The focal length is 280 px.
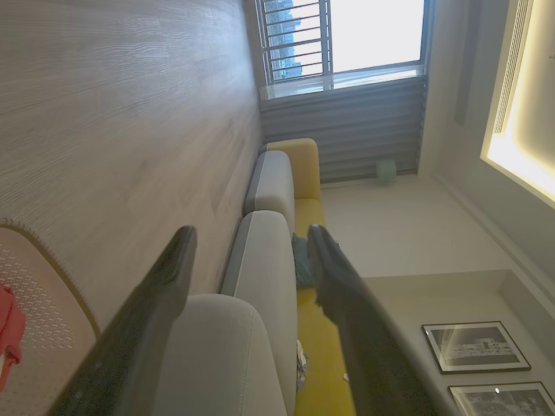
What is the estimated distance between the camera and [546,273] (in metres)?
2.437

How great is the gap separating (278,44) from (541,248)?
3343mm

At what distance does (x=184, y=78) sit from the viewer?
123.3 centimetres

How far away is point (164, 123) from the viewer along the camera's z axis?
1.020 meters

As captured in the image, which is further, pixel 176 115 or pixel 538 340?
pixel 538 340

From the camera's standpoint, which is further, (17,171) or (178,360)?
(178,360)

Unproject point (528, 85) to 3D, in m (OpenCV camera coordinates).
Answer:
(2.314, -1.131, 2.630)

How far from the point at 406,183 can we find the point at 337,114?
4.222ft

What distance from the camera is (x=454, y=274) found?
252.4 centimetres

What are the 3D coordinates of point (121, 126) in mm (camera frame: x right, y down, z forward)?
(-438, -229, 756)

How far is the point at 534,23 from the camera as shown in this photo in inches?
96.24

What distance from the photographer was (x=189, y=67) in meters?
1.301

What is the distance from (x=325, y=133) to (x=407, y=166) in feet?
4.023

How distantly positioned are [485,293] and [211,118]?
2772mm

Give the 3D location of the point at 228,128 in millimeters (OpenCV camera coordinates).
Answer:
(-343, -552, 1939)

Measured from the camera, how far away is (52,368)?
0.410 metres

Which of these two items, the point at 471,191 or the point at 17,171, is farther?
the point at 471,191

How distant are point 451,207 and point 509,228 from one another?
22.82 inches

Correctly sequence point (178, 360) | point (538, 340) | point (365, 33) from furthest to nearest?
1. point (365, 33)
2. point (538, 340)
3. point (178, 360)

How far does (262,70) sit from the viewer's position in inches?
134.84

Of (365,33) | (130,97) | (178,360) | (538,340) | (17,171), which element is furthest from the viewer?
(365,33)

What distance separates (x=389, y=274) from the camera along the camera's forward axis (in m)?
2.579

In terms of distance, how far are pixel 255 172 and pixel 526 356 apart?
98.87 inches
